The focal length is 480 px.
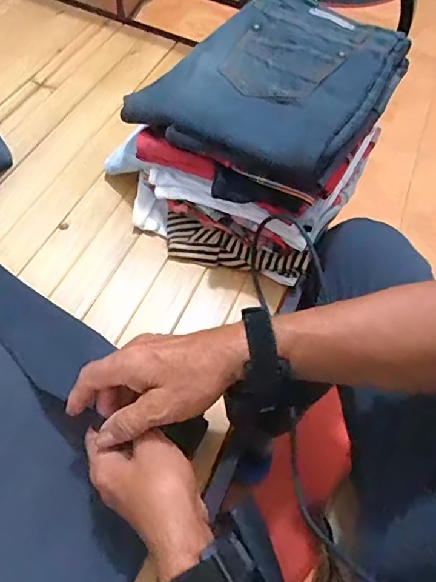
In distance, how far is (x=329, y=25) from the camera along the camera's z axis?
1.986 feet

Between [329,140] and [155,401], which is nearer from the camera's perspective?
[155,401]

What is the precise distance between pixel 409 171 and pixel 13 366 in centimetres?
117.8

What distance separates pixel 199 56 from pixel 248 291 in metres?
0.305

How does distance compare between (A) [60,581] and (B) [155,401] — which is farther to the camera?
(A) [60,581]

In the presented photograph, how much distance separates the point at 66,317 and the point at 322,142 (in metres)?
0.330

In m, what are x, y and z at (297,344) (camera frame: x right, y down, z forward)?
(0.061, 0.039, 0.376)

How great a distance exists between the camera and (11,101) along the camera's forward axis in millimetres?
716

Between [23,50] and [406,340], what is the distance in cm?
77.5

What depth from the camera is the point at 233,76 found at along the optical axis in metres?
0.548

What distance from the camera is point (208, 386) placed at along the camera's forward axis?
1.248 ft

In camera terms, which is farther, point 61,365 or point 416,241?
point 416,241

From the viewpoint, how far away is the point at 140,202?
60.8 centimetres

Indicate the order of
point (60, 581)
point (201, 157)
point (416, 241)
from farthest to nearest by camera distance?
point (416, 241) > point (201, 157) > point (60, 581)

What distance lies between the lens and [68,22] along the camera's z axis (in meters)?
0.831

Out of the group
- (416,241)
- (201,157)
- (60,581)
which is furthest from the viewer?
(416,241)

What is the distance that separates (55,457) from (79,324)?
0.132 m

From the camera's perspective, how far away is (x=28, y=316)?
0.530 m

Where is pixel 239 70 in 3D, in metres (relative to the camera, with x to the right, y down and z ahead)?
(0.026, -0.267, 0.553)

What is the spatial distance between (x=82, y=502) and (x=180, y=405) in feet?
0.516

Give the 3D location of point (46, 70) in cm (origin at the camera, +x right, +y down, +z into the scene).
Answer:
(-28.3, -36.4, 75.3)

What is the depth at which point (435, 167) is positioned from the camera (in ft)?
4.365

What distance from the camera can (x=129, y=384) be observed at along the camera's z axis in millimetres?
392
